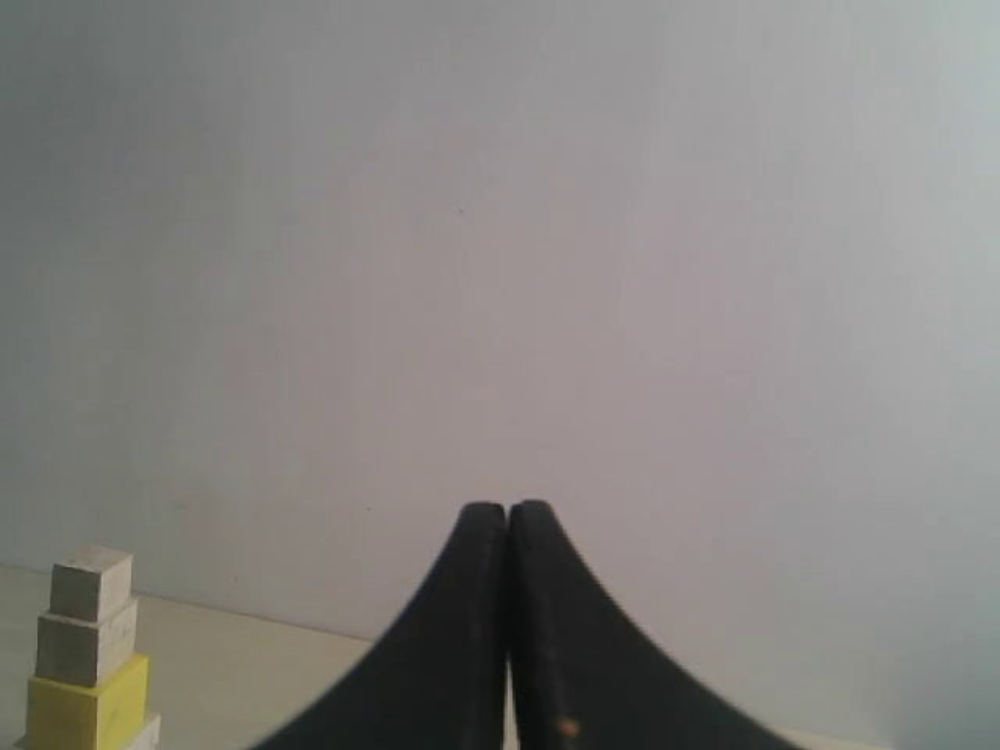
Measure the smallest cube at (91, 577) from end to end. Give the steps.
Actual size ≈ 6.0 cm
Edge pixels: (88, 620), (94, 545)
Apparent size = sqrt((94 - 88)^2 + (620 - 545)^2) = 75 px
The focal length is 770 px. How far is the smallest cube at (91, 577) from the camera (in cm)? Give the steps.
Depth = focal length * actual size / apparent size = 770 * 6.0 / 75 = 61.6 cm
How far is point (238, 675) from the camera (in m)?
0.852
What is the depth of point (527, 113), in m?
0.851
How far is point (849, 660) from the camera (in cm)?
87.9
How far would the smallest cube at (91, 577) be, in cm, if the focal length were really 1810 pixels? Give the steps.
Depth = focal length * actual size / apparent size = 1810 * 6.0 / 75 = 144.8 cm
